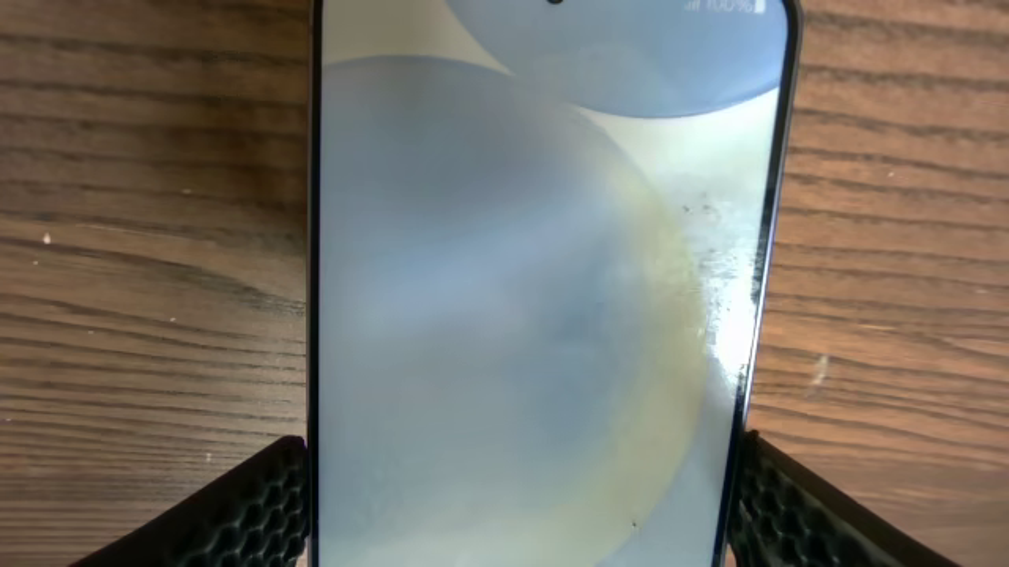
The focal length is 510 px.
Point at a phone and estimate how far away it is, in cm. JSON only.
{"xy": [547, 133], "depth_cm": 7.9}
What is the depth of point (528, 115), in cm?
7.8
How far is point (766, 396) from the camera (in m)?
0.153
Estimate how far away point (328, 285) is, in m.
0.083
